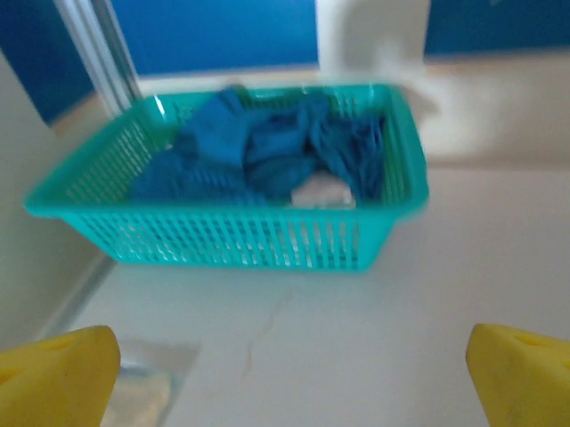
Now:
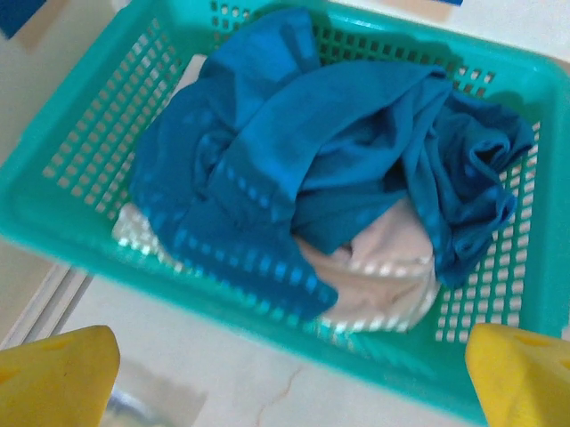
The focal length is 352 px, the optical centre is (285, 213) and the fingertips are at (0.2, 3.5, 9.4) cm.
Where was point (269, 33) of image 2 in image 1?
[212, 102]
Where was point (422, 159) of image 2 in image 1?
[323, 140]
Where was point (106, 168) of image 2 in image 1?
[109, 203]
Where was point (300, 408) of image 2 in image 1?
[285, 332]
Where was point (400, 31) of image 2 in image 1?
[293, 91]
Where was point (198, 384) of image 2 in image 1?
[192, 339]
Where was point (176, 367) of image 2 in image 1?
[173, 332]
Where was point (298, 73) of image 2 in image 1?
[233, 116]
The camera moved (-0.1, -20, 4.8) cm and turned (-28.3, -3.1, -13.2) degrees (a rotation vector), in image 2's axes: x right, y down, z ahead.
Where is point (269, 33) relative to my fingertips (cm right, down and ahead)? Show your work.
Match in image 1: (212, 102)
Lens distortion: small
With the camera's turn undone = (212, 102) rotated by (28.3, 3.1, 13.2) degrees = (271, -164)
Shift in y = -164 - 33 = -197 px
Pixels from centre = -164 - 213 = -377 px
Depth = (focal length * move down - pixels from centre * move ahead) / shift = (352 * (-20) - (-377) * 4.8) / (-197) = (-7040 - (-1809.6)) / (-197) = -5230.4 / (-197) = 26.6 cm
Right of the camera = (x - centre x) * depth / focal length = (269 - 285) * 26.6 / 352 = -1.2 cm
Down from the camera = (y - centre y) * depth / focal length = (33 - 213) * 26.6 / 352 = -13.6 cm
From the fingertips = (right, down, depth) - fingertips = (-1.2, -13.6, 26.6) - (0.2, 3.5, 9.4) = (-1.4, -17.1, 17.2) cm
Would closing now pinch that exact spot? no
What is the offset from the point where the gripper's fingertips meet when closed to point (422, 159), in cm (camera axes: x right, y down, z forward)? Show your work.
Match in image 1: (323, 140)
Lens distortion: small
With the camera's turn undone = (323, 140) rotated by (28.3, 3.1, 13.2) degrees = (400, -64)
Shift in y = -64 - 159 = -223 px
Pixels from centre = -64 - 213 = -277 px
Depth = (focal length * move down - pixels from centre * move ahead) / shift = (352 * (-20) - (-277) * 4.8) / (-223) = (-7040 - (-1329.6)) / (-223) = -5710.4 / (-223) = 25.6 cm
Right of the camera = (x - centre x) * depth / focal length = (422 - 285) * 25.6 / 352 = 10.0 cm
Down from the camera = (y - centre y) * depth / focal length = (159 - 213) * 25.6 / 352 = -3.9 cm
From the fingertips = (right, down, depth) - fingertips = (10.0, -3.9, 25.6) - (0.2, 3.5, 9.4) = (9.8, -7.4, 16.2) cm
Would closing now pinch that exact spot? no
